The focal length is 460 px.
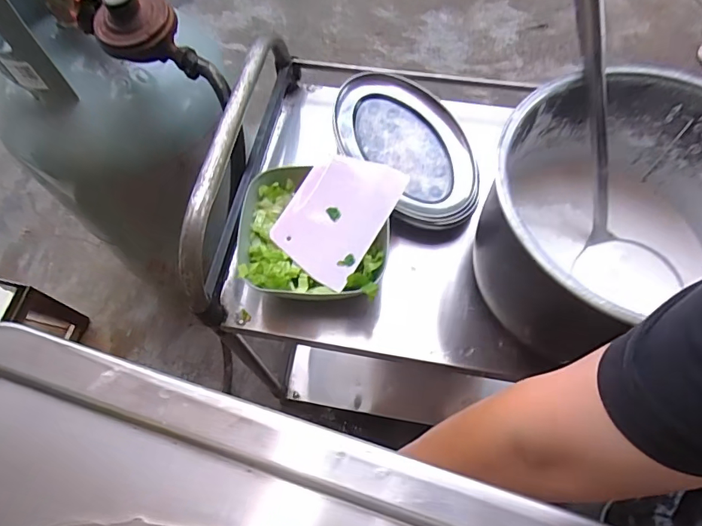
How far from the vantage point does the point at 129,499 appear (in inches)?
8.47

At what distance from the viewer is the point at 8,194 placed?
115.0 centimetres

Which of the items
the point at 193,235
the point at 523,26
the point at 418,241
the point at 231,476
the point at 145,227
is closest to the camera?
the point at 231,476

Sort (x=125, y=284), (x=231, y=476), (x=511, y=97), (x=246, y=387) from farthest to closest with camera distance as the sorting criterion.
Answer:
(x=125, y=284)
(x=246, y=387)
(x=511, y=97)
(x=231, y=476)

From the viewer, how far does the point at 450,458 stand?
0.335 m

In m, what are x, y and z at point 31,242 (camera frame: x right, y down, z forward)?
(-0.748, -0.049, 1.075)

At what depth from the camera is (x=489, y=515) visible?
0.640 ft

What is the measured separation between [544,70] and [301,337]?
1.216 m

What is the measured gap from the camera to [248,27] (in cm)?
136.7

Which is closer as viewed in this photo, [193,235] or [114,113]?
[193,235]

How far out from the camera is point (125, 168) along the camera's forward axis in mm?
606

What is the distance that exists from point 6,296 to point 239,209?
1.949 ft

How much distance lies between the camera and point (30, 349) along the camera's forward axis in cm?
23.2

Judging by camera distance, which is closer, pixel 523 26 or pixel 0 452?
pixel 0 452

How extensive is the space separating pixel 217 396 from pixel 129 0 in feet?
1.385

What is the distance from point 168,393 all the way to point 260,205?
0.913 feet

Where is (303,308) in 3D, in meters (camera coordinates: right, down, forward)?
(-0.048, 0.045, 0.457)

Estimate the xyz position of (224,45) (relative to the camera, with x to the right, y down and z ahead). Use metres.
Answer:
(-0.366, -0.631, 1.331)

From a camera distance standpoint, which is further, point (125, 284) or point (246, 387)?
point (125, 284)

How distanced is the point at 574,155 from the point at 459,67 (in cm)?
99.5

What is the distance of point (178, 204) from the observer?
0.648 metres

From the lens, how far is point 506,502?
197mm

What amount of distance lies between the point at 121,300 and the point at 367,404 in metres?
0.579
